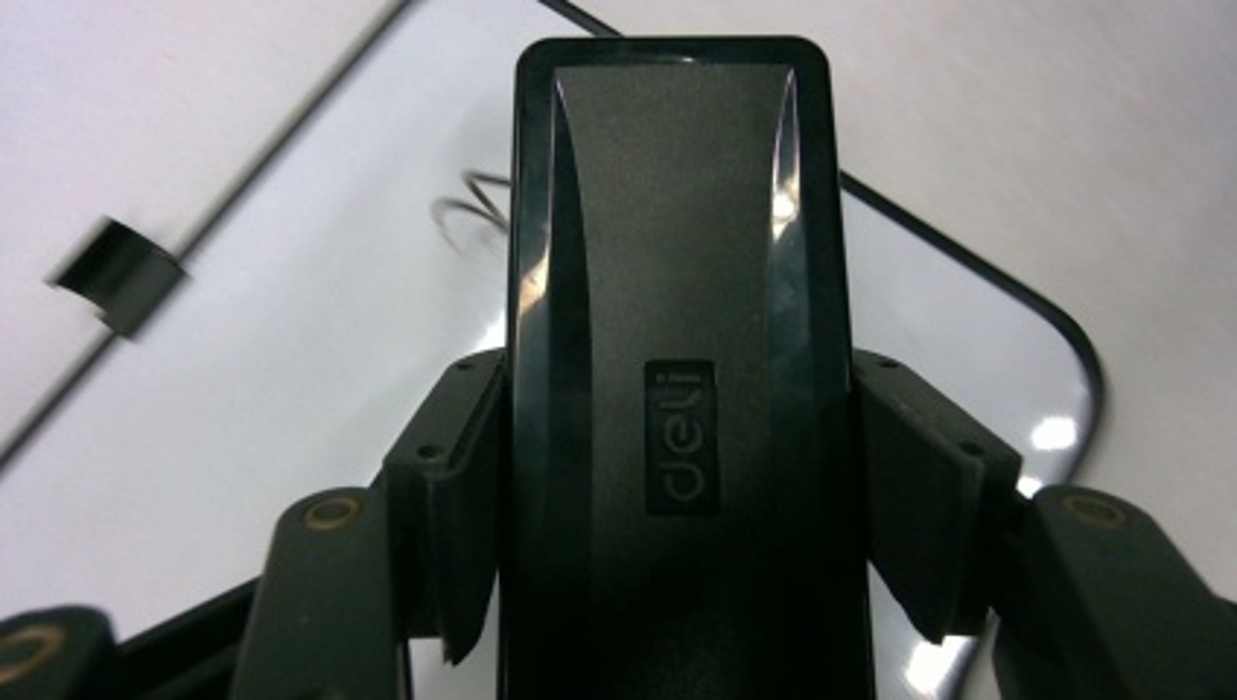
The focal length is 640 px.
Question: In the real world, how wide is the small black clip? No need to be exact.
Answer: 2 cm

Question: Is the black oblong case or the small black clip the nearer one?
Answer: the black oblong case

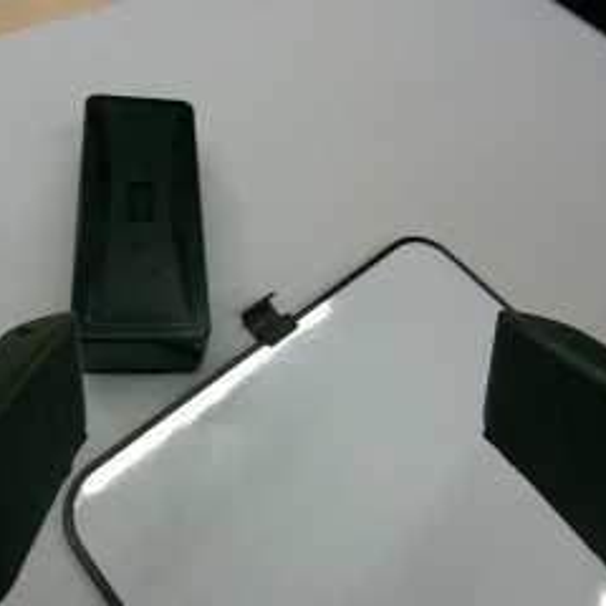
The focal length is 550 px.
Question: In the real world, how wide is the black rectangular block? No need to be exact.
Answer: 5 cm

